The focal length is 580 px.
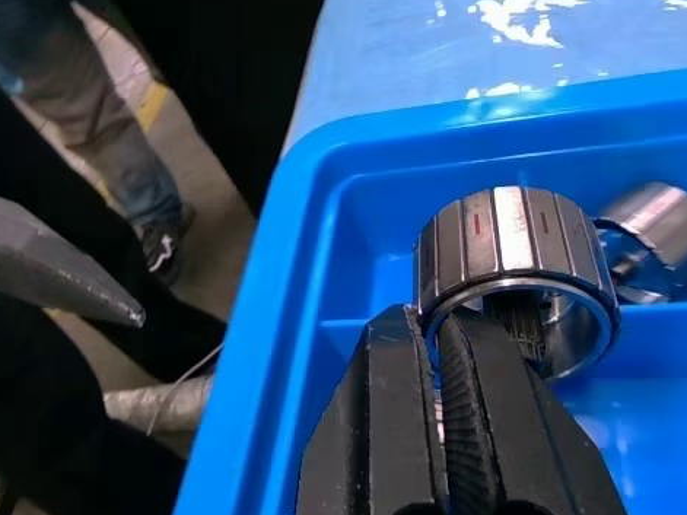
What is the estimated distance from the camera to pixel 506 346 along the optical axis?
3.14 inches

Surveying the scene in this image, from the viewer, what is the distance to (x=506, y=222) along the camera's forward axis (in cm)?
10.5

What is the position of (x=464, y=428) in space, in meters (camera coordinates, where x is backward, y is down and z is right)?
(-0.072, 0.022, 0.015)

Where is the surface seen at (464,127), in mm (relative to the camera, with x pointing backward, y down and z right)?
(-156, -35, 33)

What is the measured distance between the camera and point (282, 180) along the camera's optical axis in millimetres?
164

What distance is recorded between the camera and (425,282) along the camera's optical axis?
0.10 m

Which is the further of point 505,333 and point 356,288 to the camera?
point 356,288

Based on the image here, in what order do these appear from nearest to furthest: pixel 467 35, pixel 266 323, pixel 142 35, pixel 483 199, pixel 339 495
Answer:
pixel 339 495 → pixel 483 199 → pixel 266 323 → pixel 467 35 → pixel 142 35

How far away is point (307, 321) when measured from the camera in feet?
0.47

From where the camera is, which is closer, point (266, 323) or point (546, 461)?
point (546, 461)

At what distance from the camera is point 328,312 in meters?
0.15

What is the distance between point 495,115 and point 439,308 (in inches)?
3.00

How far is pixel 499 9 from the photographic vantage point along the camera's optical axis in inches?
10.83

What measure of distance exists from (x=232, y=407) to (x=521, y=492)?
0.08 m

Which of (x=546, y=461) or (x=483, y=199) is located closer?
(x=546, y=461)

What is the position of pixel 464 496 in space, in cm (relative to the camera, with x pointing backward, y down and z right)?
(-6.9, 2.9, 1.5)

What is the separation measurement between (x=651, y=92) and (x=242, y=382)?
12.5cm

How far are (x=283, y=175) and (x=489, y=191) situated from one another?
7.0 centimetres

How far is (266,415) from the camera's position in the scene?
4.92 inches

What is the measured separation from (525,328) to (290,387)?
5.5cm

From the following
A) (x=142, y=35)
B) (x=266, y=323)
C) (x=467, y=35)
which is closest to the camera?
(x=266, y=323)

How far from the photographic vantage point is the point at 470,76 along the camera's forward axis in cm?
24.7
